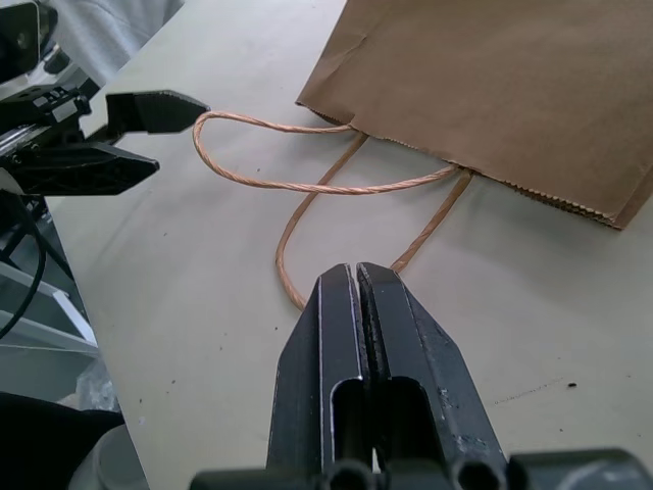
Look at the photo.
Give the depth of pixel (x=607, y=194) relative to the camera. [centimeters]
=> Close to 13.4 centimeters.
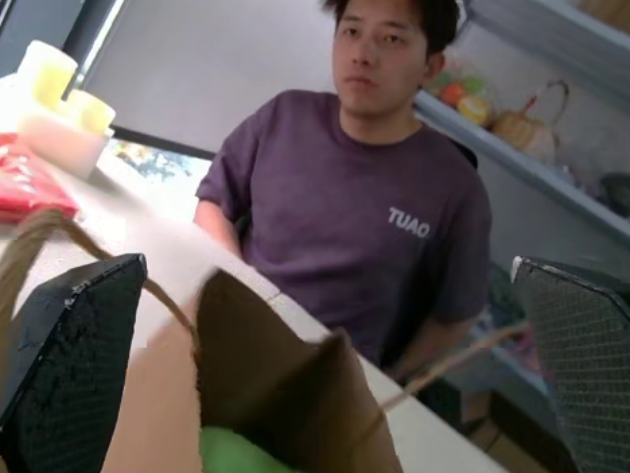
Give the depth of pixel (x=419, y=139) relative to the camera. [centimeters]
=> Close to 94.9 centimeters.
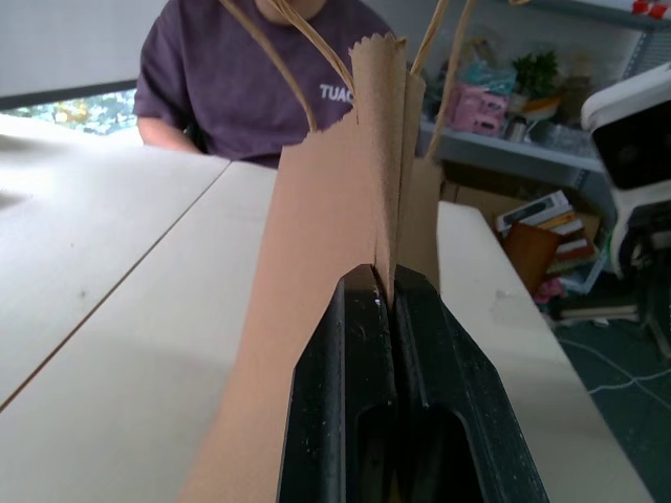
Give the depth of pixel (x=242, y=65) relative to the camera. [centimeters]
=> Close to 78.8 centimeters.
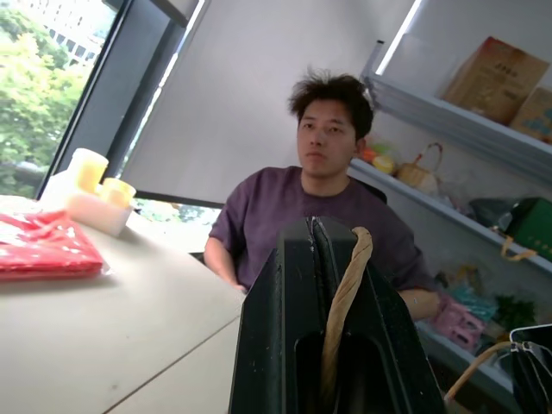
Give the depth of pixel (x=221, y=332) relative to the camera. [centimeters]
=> Close to 53.9 centimeters.
